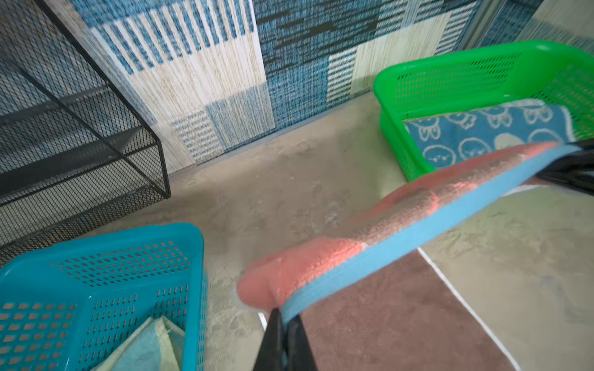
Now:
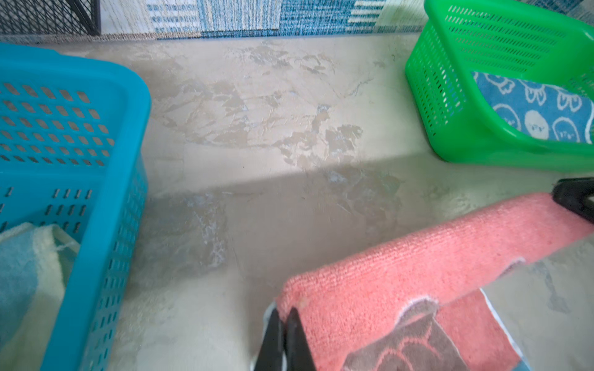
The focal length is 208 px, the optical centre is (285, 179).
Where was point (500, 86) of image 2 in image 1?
[462, 123]
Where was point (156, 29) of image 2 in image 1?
[196, 160]
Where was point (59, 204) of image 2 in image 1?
[161, 300]
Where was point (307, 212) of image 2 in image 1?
hidden
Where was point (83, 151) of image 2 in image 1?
[171, 266]
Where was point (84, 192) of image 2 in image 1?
[172, 289]
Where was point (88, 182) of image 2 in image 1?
[174, 282]
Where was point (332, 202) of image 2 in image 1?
hidden
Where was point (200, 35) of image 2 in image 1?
[224, 152]
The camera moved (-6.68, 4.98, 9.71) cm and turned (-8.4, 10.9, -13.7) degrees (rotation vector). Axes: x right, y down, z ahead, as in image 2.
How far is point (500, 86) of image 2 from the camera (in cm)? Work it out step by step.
Match in image 1: (462, 123)
Lens distortion: small, but non-square pixels can throw off triangulation
Depth ≈ 31.6 cm
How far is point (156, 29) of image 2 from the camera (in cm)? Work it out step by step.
Match in image 1: (196, 160)
Lens distortion: small, but non-square pixels can throw off triangulation
Depth ≈ 30.9 cm
